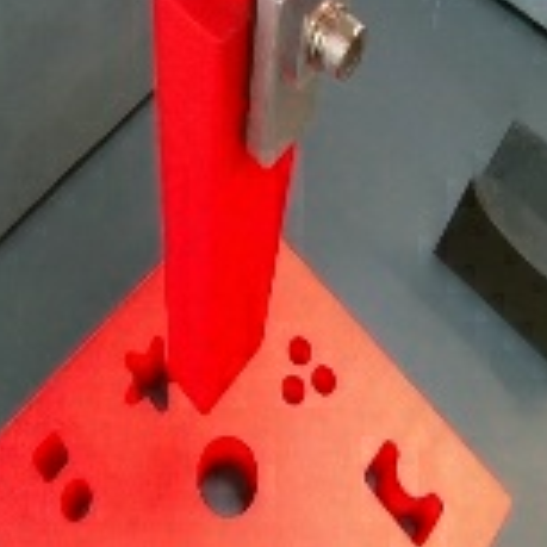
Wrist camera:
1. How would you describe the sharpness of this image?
Slightly blurry and low-resolution
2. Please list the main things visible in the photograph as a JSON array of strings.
["red board with shaped holes", "red bar", "metal bracket", "bolt", "black block-like object", "grey surface"]
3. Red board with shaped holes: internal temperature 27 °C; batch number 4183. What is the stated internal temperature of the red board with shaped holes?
27 °C
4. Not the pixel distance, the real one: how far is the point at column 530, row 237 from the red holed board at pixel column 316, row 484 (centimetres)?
25.1cm
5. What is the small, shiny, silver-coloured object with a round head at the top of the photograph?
A bolt
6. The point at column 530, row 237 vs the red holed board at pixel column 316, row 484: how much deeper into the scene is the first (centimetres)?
13.3cm
